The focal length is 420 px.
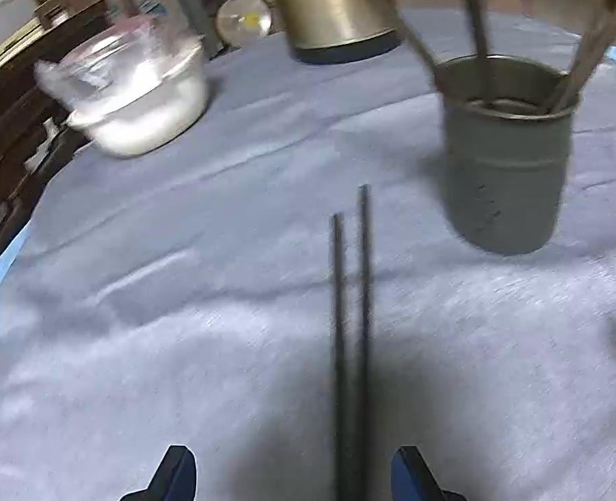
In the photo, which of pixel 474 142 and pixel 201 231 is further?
pixel 201 231

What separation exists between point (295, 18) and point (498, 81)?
1.124 feet

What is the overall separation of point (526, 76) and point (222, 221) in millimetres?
246

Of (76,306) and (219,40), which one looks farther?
(219,40)

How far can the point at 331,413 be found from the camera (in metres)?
0.201

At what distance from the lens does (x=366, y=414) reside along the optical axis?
0.641 ft

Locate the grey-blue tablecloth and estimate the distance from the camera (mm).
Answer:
(189, 323), 266 mm

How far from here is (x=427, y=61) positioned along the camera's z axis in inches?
7.63

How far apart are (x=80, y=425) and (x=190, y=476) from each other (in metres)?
0.193

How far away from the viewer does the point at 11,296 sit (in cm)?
35.8

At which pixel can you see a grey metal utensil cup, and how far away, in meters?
(508, 152), 0.186 meters

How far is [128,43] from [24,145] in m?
0.278

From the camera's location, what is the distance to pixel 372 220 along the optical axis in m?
0.288

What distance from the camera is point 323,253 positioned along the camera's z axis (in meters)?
0.279

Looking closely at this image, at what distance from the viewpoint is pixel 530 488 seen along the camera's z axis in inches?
5.85

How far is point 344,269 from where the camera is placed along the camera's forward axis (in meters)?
0.263

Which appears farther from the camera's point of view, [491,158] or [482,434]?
[491,158]

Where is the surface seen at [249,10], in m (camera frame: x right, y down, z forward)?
(-0.320, -1.461, 2.207)

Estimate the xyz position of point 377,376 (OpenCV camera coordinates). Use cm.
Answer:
(3.7, 6.4, 20.8)
